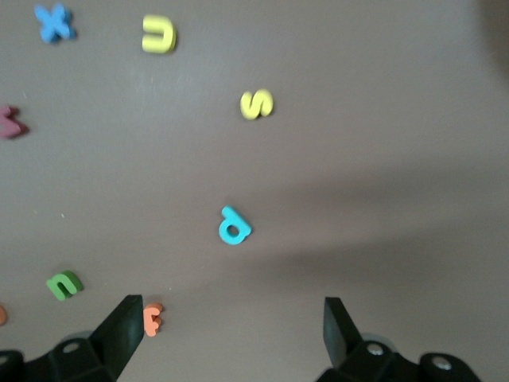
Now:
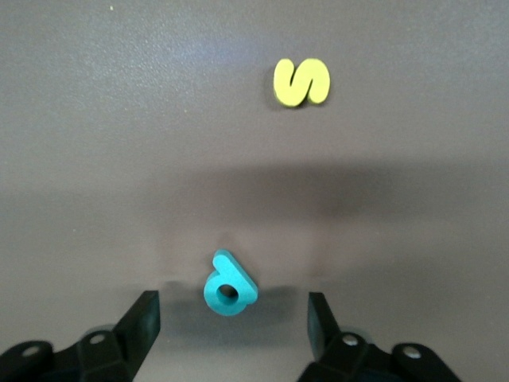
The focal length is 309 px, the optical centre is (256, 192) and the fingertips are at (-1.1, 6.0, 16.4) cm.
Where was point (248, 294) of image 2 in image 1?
[245, 229]
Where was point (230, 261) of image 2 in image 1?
[233, 211]
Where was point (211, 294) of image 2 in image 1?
[223, 231]
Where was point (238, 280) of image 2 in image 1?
[239, 222]
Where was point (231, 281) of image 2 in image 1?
[234, 222]
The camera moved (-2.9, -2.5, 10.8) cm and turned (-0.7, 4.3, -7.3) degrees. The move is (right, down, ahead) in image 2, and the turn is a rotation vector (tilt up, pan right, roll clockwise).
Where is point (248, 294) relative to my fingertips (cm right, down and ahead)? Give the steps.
Match in image 1: (245, 229)
Lens distortion: small
Without the rotation = (245, 229) rotated by (0.7, -4.3, 7.3) degrees = (217, 222)
Disparity in y = 222 - 294 = -72 px
Pixels from centre = 222 - 192 = 30 px
Depth = (focal length * move down - pixels from centre * move ahead) / disparity = (309 * (-2.5) - 30 * 10.8) / (-72) = (-772.5 - 324) / (-72) = -1096.5 / (-72) = 15.2 cm
Right of the camera = (x - centre x) * depth / focal length = (248 - 256) * 15.2 / 309 = -0.4 cm
Down from the camera = (y - centre y) * depth / focal length = (294 - 192) * 15.2 / 309 = 5.0 cm
From the fingertips = (right, down, depth) - fingertips = (-0.4, 5.0, 15.2) - (-1.1, 6.0, 16.4) = (0.7, -1.0, -1.2) cm
Between the fingers? yes
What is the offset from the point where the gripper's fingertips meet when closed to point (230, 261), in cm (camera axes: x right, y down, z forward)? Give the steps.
Match in image 1: (233, 211)
Lens distortion: small
Without the rotation = (233, 211) rotated by (0.7, -4.3, 7.3) degrees = (208, 203)
Disparity in y = 203 - 261 = -58 px
Pixels from centre = 203 - 192 = 11 px
Depth = (focal length * move down - pixels from centre * move ahead) / disparity = (309 * (-2.5) - 11 * 10.8) / (-58) = (-772.5 - 118.8) / (-58) = -891.3 / (-58) = 15.4 cm
Right of the camera = (x - centre x) * depth / focal length = (230 - 256) * 15.4 / 309 = -1.3 cm
Down from the camera = (y - centre y) * depth / focal length = (261 - 192) * 15.4 / 309 = 3.4 cm
From the fingertips = (right, down, depth) - fingertips = (-1.3, 3.4, 15.4) - (-1.1, 6.0, 16.4) = (-0.2, -2.6, -1.0) cm
Between the fingers? no
